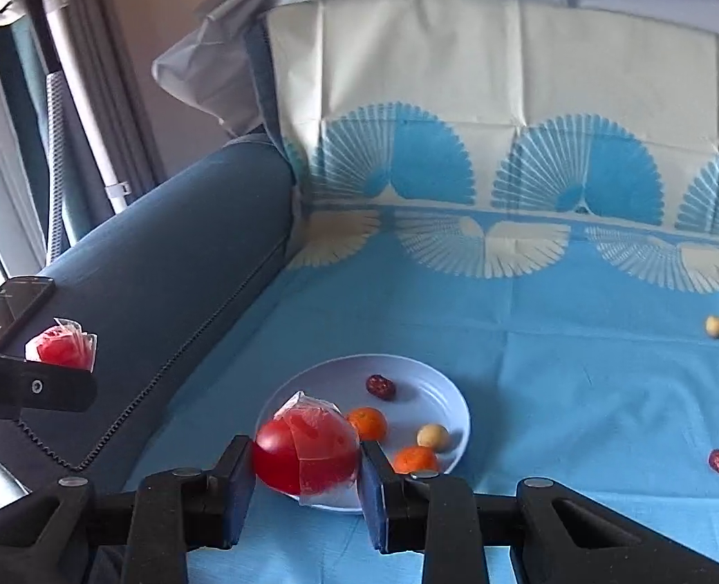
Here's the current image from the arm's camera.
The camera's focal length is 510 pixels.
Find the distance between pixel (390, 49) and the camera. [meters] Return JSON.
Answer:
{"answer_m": 0.714}
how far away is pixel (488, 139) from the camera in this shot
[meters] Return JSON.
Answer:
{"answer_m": 0.722}
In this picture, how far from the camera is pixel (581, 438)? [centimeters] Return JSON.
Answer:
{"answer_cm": 42.3}
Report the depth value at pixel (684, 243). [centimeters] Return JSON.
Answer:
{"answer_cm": 65.6}
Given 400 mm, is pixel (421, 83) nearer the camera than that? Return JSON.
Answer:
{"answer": false}
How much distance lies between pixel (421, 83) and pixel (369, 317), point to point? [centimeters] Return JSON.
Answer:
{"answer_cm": 36.1}
